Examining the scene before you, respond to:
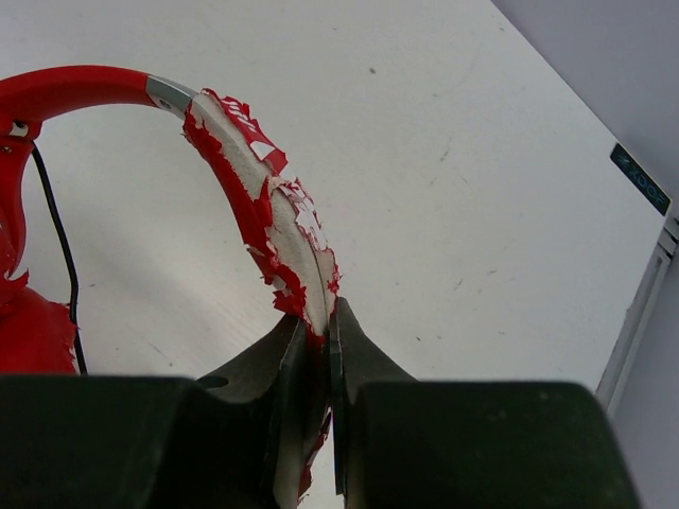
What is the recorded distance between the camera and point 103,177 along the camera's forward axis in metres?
0.31

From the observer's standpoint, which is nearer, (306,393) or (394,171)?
(306,393)

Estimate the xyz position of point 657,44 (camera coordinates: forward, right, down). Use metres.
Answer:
(0.443, 0.341, -0.233)

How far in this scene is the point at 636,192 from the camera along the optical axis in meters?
0.52

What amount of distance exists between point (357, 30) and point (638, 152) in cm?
39.7

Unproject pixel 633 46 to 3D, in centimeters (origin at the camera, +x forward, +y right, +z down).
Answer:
(45.6, 32.6, -23.8)

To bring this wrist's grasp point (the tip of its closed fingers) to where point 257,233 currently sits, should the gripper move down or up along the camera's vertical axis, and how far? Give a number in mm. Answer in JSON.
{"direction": "up", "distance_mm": 24}

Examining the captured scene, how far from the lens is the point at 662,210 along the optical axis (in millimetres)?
533

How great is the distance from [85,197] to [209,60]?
159 millimetres

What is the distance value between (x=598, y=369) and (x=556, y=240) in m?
0.14

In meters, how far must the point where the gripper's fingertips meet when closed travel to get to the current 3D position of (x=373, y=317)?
0.21

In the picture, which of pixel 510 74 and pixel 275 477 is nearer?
pixel 275 477

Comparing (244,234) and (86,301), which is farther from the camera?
(86,301)

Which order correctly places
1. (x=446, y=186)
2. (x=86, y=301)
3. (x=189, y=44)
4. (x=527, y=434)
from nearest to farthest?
(x=527, y=434)
(x=86, y=301)
(x=189, y=44)
(x=446, y=186)

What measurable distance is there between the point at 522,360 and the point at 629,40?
1.225ft

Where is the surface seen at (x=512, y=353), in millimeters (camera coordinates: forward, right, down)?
(398, 167, 89)

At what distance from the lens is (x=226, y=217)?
33.3 centimetres

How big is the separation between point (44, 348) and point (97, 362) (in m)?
0.14

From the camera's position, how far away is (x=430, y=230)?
1.306 feet

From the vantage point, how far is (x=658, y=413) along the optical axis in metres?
0.42

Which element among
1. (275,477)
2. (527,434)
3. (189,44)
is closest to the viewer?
(527,434)

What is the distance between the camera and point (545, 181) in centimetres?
46.9

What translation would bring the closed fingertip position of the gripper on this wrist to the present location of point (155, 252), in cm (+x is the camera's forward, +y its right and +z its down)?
(15.9, -13.1, -2.2)

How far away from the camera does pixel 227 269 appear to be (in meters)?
0.32

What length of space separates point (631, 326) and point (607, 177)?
0.18 metres

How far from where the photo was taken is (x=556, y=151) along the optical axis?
1.598 ft

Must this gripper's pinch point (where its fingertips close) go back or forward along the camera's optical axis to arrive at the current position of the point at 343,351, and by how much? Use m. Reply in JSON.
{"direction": "back", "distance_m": 0.053}
